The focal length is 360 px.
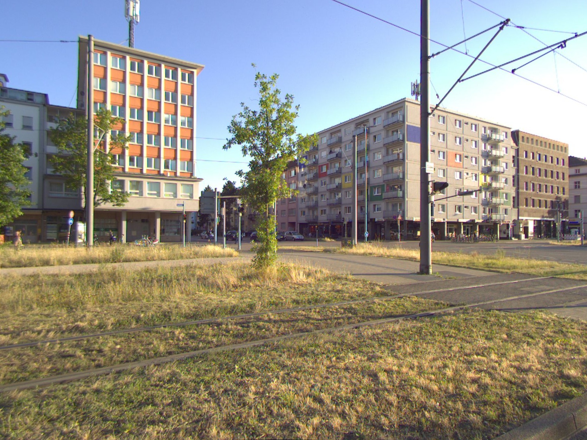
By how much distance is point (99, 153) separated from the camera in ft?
123

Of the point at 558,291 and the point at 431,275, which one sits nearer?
the point at 558,291

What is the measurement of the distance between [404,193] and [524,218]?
35.0 meters

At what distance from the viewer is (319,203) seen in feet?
242

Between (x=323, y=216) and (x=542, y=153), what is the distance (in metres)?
48.9

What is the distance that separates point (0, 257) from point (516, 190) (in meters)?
80.7

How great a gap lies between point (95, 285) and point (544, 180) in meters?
91.1

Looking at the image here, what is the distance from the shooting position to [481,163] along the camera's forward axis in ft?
217

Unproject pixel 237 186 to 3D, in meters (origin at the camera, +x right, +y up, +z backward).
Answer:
(-1.54, 0.90, -9.95)

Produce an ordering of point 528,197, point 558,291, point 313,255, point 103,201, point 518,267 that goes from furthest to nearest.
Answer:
point 528,197 → point 103,201 → point 313,255 → point 518,267 → point 558,291

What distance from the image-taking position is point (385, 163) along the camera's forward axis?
59091 millimetres

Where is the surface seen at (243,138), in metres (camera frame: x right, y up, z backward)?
(-1.40, 2.18, -10.00)

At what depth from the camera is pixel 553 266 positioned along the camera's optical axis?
1385cm

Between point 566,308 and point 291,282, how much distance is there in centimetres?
574

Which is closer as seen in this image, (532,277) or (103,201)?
(532,277)

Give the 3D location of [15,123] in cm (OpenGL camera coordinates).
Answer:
(-3349, 1124, -4247)

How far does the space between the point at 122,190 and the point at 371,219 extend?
39.1 m

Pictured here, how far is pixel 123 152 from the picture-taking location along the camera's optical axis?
141 ft

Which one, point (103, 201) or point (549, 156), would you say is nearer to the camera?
point (103, 201)

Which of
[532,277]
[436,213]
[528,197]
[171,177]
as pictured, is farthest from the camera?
[528,197]

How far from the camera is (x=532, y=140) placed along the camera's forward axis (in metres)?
76.6

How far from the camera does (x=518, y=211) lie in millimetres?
72850

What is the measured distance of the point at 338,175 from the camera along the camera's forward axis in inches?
2746
